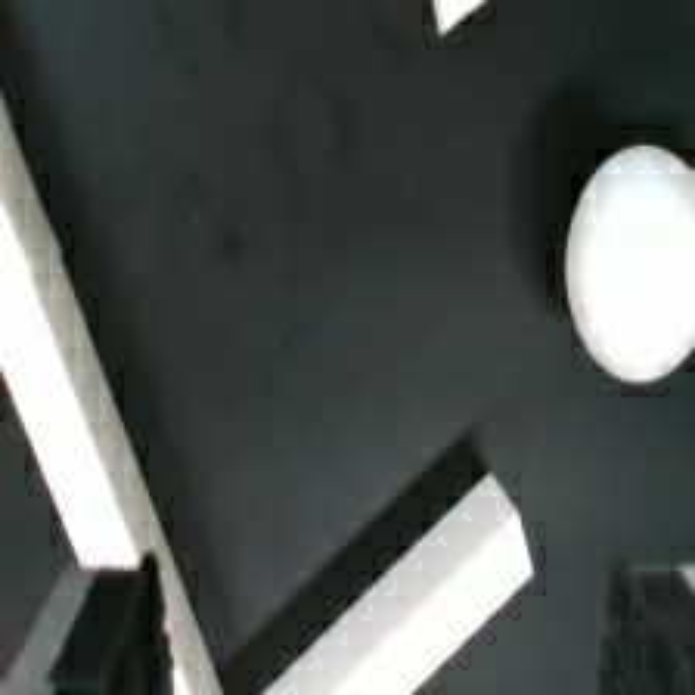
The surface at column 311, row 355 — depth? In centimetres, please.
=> About 23.7cm.
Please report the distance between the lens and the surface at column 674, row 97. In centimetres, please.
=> The camera is 25.3cm from the surface at column 674, row 97.
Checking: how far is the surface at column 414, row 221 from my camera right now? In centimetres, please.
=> The depth is 23.8cm.
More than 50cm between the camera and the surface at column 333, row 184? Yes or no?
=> No
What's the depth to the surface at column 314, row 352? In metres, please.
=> It's about 0.237m away.
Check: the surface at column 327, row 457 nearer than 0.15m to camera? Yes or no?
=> No
